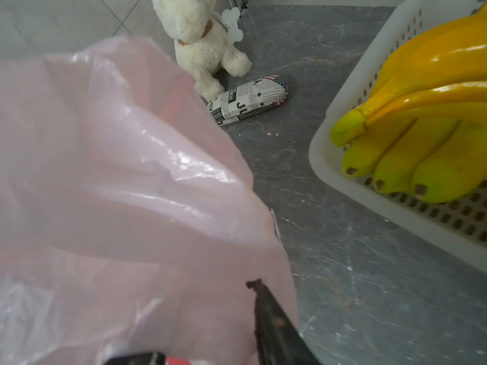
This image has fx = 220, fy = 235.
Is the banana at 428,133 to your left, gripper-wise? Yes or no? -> no
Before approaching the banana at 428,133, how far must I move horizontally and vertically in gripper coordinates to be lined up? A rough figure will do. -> right 21 cm / up 2 cm
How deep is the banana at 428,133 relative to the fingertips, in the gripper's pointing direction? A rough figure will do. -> 15 cm
